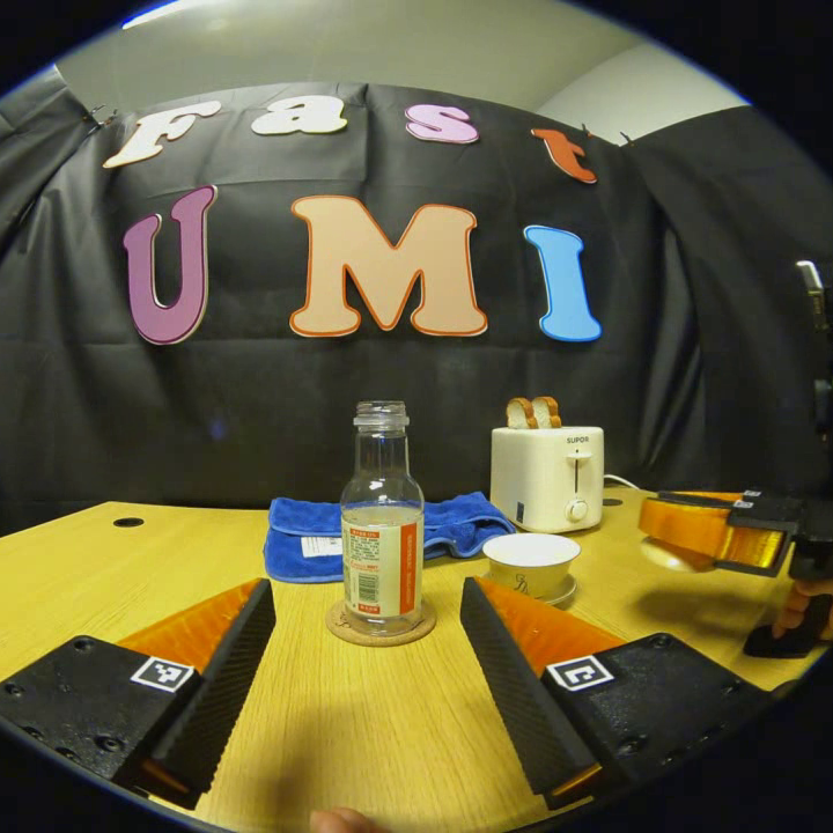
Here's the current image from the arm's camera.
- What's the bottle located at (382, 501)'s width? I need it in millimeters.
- 59 mm
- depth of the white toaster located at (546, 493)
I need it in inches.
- 17.6 in
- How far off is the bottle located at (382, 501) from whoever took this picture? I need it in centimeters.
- 25.5 cm
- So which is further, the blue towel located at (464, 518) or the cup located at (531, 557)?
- The blue towel
